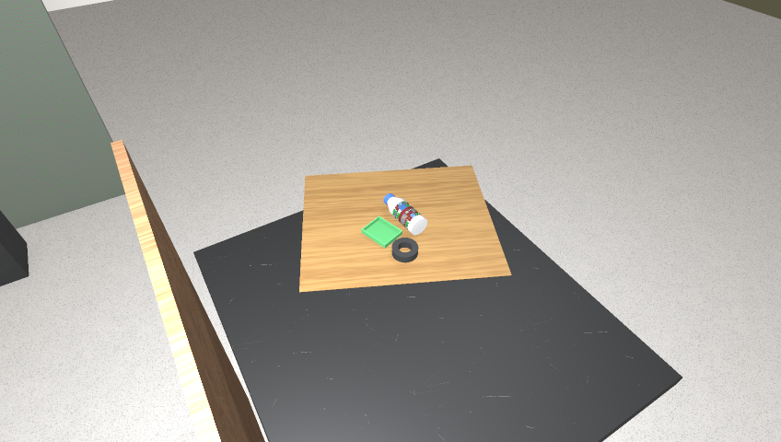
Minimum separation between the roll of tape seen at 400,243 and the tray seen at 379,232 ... 12 mm
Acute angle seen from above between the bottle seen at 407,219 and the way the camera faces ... 36 degrees
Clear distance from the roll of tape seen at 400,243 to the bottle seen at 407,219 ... 18 mm
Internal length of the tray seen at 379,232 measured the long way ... 72 mm
